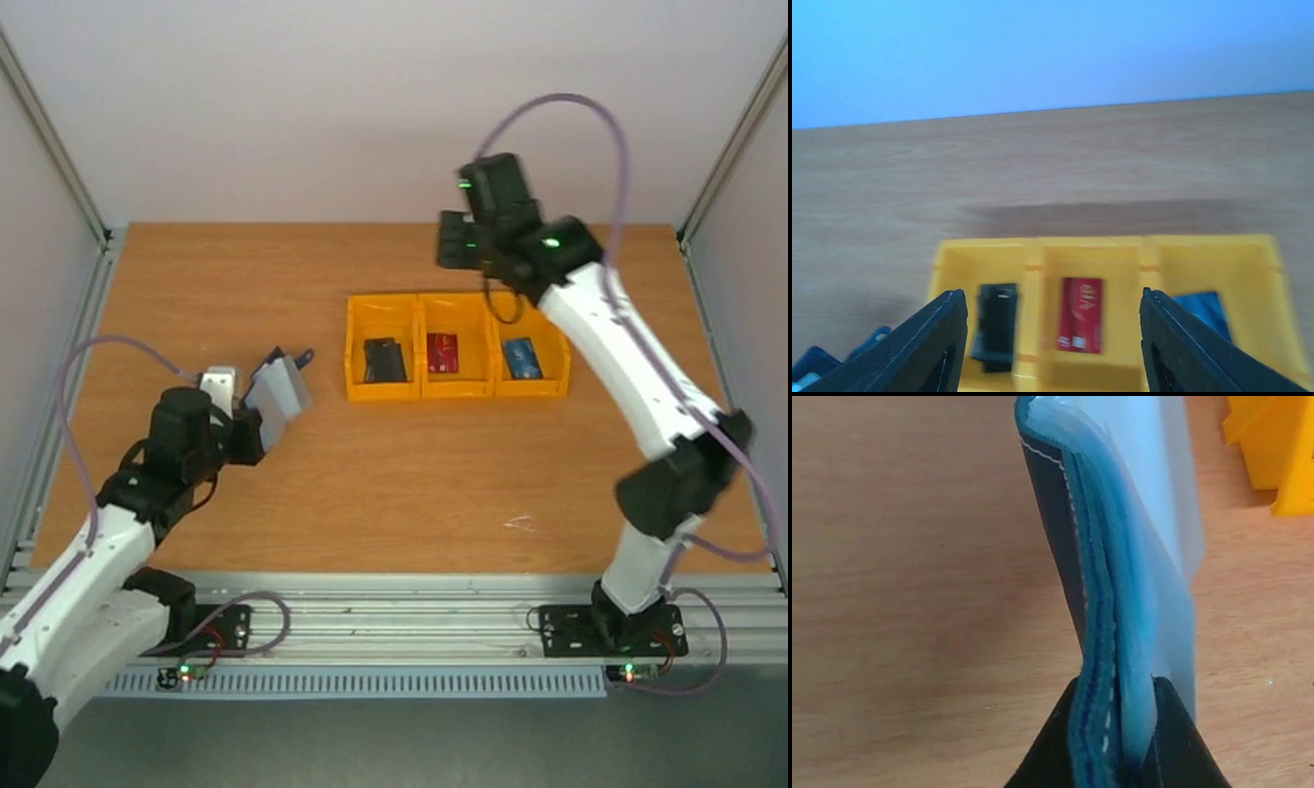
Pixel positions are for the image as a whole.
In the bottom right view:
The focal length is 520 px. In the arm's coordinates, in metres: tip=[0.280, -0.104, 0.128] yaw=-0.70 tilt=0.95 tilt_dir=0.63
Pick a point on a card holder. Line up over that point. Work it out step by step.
Card holder: pixel (1095, 541)
Where the gripper would land: (1021, 740)
Gap right in the image: about -0.012 m, after correcting for the viewing angle (in raw pixels, the point is right of the landing spot)
Gap up in the image: about 0.023 m
Image right, in the arm's axes = (cos(yaw), sin(yaw)) = (cos(-0.70), sin(-0.70)) = (0.765, -0.644)
Image up, in the arm's axes = (-sin(yaw), cos(yaw)) = (0.644, 0.765)
Move = gap right * image right + gap up * image up = -0.012 * (0.765, -0.644) + 0.023 * (0.644, 0.765) = (0.006, 0.025) m
Target = tip + move = (0.280, -0.104) + (0.006, 0.025) = (0.286, -0.079) m
Length of the move = sqrt(0.006^2 + 0.025^2) = 0.026 m
Lined up to begin with (within 0.02 m)? 0.026 >= 0.02, so no
